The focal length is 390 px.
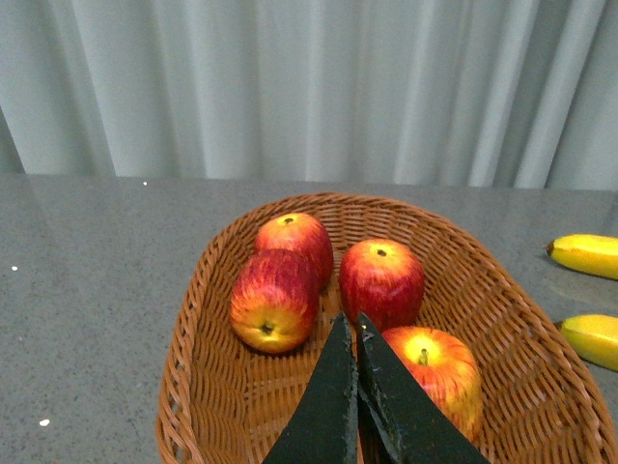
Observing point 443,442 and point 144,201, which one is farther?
point 144,201

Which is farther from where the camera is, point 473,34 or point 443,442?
point 473,34

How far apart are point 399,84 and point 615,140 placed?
1.100 feet

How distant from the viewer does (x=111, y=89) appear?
560mm

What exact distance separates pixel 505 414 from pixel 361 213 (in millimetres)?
229

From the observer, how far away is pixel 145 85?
58.0 centimetres

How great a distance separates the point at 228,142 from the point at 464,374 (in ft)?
1.673

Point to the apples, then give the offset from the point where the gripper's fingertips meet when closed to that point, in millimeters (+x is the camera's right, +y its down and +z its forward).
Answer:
(381, 280), offset (46, 11, 186)

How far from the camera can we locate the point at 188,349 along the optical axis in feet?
0.742

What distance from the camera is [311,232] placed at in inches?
12.91

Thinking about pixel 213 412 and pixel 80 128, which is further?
pixel 80 128

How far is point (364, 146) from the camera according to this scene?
627 millimetres

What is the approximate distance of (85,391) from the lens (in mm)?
276

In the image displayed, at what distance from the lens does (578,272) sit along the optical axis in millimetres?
415

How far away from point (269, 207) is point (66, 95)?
1.471ft

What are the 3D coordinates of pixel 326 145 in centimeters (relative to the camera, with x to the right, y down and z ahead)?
(2.9, -14.4, 60.4)

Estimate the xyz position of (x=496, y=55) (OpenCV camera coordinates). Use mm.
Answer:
(261, -253, 530)

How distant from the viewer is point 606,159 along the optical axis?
58.7 cm
